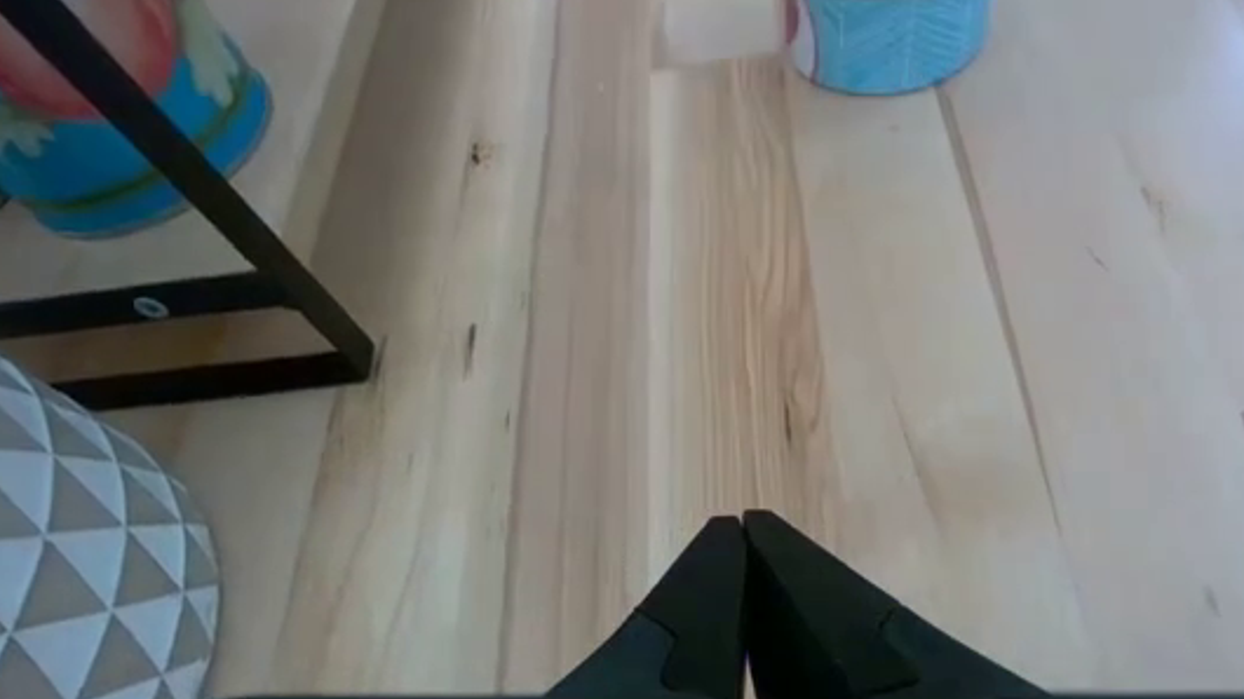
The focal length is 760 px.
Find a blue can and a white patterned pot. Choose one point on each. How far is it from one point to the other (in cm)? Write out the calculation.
Blue can: pixel (886, 38), depth ≈ 21.3 cm
White patterned pot: pixel (62, 566), depth ≈ 13.7 cm
Gap across the image ≈ 21.8 cm
Depth gap = 21.3 − 13.7 = 7.6 cm
Total distance = √(gap across the image² + depth gap²) = √(21.8² + 7.6²) = 23.1 cm
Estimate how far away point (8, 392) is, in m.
0.142
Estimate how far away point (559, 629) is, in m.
0.166
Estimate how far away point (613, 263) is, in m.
0.217
